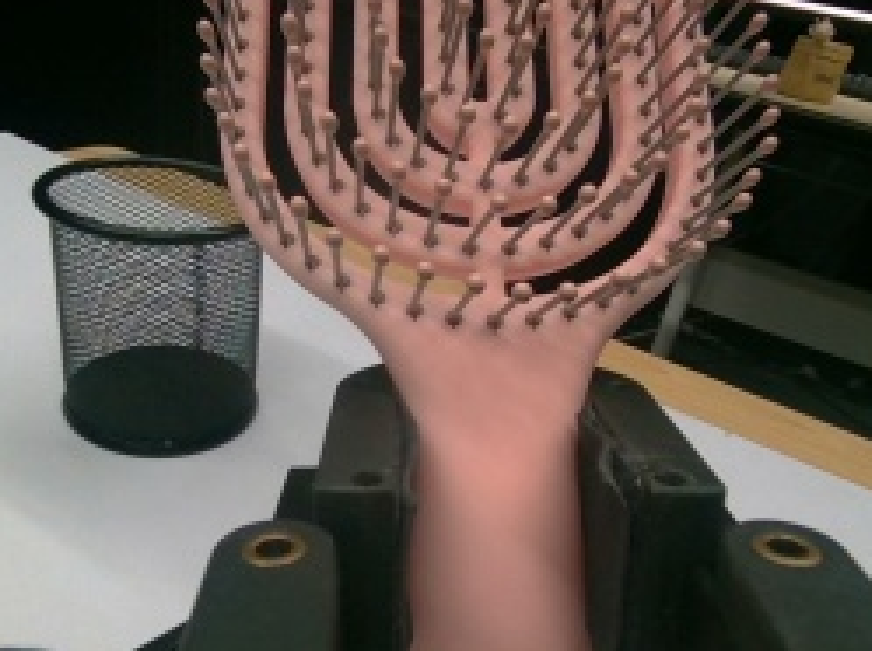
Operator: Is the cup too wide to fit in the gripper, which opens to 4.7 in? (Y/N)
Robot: N
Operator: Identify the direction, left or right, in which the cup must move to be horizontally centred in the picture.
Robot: right
